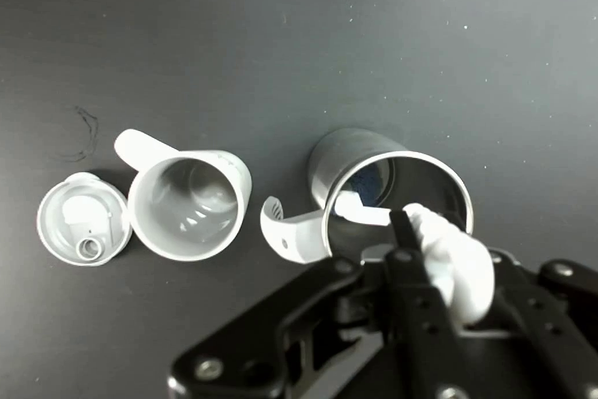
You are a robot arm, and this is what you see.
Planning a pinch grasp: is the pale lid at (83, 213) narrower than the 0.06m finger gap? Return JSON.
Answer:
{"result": false}
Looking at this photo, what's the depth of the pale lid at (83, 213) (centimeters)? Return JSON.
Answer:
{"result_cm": 42.3}
